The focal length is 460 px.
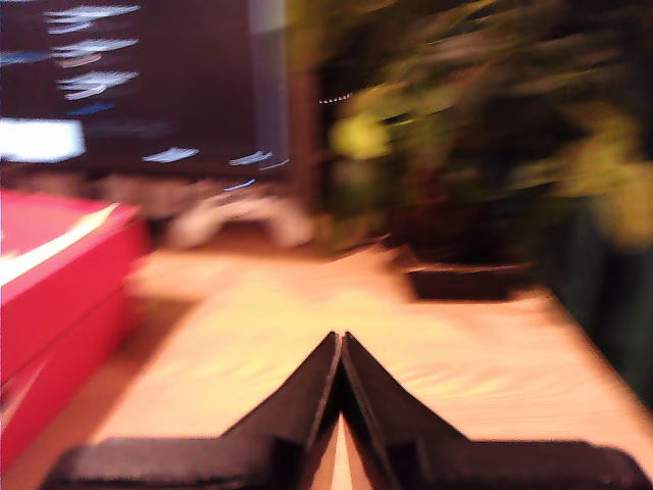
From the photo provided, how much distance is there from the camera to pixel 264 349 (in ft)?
1.306

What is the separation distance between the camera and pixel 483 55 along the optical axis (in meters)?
0.391

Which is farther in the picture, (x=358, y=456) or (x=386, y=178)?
(x=386, y=178)

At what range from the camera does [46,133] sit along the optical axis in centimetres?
46.3

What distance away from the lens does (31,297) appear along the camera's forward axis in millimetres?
281

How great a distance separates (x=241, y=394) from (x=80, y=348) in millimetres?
122

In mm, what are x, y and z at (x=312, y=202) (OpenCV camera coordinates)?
(-25, -54, 587)

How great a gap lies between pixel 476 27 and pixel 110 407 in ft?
1.372

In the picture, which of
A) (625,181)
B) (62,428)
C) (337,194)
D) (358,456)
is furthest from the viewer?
(337,194)

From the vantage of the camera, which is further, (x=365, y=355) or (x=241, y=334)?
(x=241, y=334)

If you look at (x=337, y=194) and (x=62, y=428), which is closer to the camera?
(x=62, y=428)

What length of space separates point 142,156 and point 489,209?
362mm

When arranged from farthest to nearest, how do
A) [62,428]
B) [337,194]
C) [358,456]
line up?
1. [337,194]
2. [62,428]
3. [358,456]

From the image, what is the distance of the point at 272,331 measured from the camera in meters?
0.421

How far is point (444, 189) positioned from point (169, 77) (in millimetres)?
285

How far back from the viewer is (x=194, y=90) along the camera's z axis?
0.427m

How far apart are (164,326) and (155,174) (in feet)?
0.506

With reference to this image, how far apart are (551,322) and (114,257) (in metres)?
0.391

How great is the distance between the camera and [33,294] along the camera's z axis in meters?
0.282

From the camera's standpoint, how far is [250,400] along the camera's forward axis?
1.130 ft

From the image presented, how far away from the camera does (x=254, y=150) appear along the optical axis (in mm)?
444

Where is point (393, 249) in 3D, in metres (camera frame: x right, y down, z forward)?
(0.076, 0.006, 0.578)

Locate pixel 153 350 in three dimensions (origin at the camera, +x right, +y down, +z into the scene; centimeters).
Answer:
(-15.1, 9.0, 39.4)
